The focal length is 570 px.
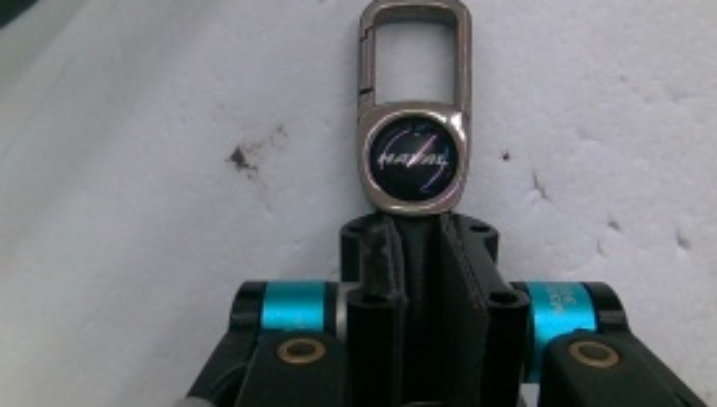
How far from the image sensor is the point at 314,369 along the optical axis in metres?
0.066

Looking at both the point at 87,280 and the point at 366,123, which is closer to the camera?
the point at 366,123

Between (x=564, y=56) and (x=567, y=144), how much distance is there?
0.058 ft

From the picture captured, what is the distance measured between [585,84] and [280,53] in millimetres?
61

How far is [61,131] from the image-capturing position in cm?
11.5

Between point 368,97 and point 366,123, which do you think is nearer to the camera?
point 366,123

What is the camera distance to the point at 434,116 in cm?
9.0

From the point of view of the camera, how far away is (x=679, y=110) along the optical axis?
11.4cm

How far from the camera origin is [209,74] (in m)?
0.115

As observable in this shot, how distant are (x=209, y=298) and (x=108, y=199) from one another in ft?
0.094

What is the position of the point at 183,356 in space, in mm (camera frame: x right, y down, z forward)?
(-35, 30, 111)

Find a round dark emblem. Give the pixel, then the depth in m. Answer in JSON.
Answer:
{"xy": [413, 163], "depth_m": 0.090}

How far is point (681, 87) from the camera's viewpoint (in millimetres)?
114

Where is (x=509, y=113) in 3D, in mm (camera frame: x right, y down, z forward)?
(30, -18, 114)

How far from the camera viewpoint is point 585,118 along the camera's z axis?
0.114 metres

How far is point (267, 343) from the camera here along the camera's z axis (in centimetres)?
7.0

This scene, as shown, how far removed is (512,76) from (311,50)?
0.040m

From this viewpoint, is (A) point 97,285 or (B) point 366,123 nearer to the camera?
(B) point 366,123
